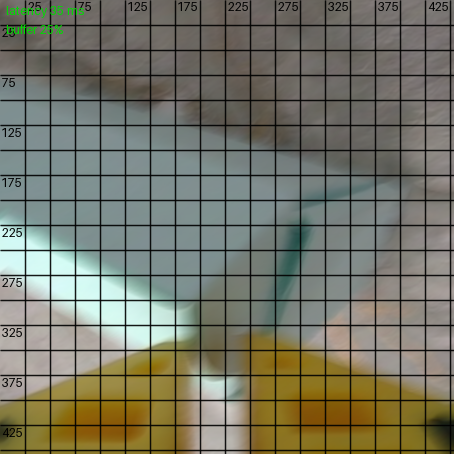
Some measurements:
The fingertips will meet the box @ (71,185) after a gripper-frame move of 3.2 cm left, 1.5 cm up and 3.6 cm forward.
